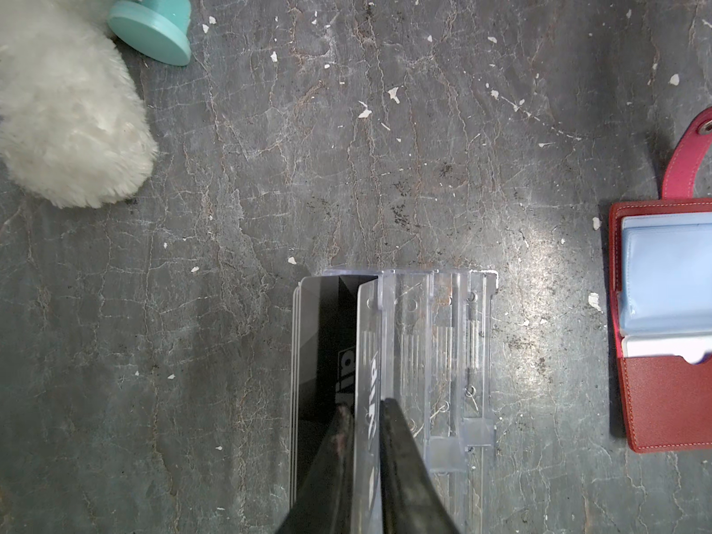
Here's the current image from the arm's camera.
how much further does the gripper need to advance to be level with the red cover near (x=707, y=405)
About 3.0 inches

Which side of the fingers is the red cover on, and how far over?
9.3 inches to the right

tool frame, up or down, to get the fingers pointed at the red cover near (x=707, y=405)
Down

